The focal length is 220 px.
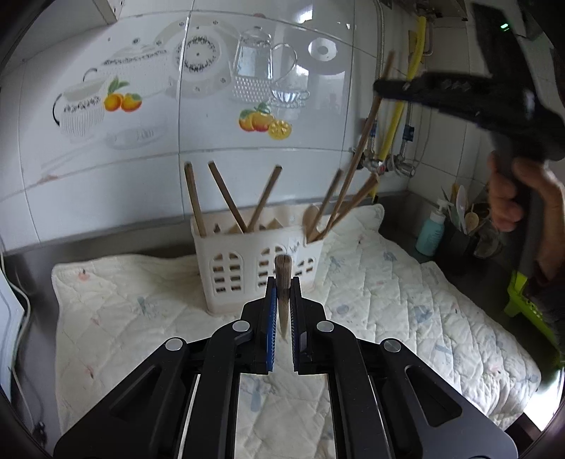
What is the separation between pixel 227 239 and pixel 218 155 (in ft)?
0.535

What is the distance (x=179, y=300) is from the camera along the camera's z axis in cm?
31.9

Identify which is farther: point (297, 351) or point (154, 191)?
point (154, 191)

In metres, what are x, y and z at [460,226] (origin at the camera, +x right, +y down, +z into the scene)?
(0.466, -0.006, 0.436)

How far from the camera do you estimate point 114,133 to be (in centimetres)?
23.1

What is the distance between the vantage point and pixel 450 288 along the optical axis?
38.3cm

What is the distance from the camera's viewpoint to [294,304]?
98 mm

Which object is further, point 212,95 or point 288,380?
point 212,95

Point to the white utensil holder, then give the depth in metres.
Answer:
(247, 257), 0.277 metres

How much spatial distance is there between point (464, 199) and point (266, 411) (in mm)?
635

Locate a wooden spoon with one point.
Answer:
[311,215]

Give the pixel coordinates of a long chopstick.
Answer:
[367, 134]

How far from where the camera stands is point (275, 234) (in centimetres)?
27.8

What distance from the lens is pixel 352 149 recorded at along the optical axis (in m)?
0.456

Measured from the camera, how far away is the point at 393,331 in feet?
0.971

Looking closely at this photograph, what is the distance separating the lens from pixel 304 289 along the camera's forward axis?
368 mm

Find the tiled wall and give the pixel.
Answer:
(247, 35)

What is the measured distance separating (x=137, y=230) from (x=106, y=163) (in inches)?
4.93

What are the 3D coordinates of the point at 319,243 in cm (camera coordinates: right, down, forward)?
(5.4, 2.3, 33.4)

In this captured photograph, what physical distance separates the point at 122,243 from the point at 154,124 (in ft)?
0.661

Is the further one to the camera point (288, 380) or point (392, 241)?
point (392, 241)

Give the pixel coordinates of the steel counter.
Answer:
(399, 215)

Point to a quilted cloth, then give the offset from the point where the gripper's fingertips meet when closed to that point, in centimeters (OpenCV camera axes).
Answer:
(405, 311), offset (22.2, 11.7, 20.3)
